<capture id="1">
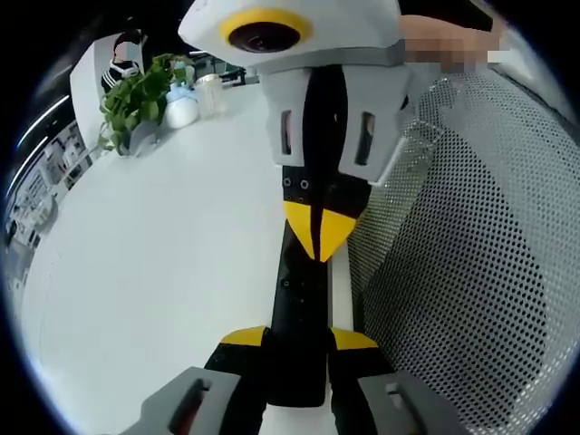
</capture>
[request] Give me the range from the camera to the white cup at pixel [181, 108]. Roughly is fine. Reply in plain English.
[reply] Close to 44 centimeters.
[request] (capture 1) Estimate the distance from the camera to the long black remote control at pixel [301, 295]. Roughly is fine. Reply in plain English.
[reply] 14 centimeters.
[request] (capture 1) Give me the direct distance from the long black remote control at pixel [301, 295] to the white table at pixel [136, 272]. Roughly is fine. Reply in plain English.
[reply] Looks like 19 centimeters.
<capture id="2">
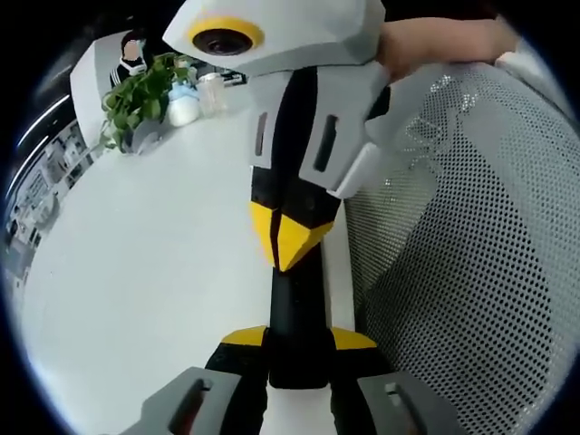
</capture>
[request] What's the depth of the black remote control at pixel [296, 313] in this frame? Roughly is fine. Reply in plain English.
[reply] About 12 centimeters from the camera.
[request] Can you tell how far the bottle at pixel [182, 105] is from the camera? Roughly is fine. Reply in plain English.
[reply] I'd estimate 43 centimeters.
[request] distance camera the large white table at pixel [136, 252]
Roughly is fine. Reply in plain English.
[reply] It's about 18 centimeters away.
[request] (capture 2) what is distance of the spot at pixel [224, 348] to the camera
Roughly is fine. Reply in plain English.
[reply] I'd say 8 centimeters.
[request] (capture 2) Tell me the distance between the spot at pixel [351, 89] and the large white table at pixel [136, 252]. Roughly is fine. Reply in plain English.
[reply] It's about 27 centimeters.
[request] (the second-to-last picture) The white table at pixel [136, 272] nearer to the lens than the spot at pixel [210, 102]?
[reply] Yes.
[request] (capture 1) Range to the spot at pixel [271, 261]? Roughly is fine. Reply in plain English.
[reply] The depth is 18 centimeters.
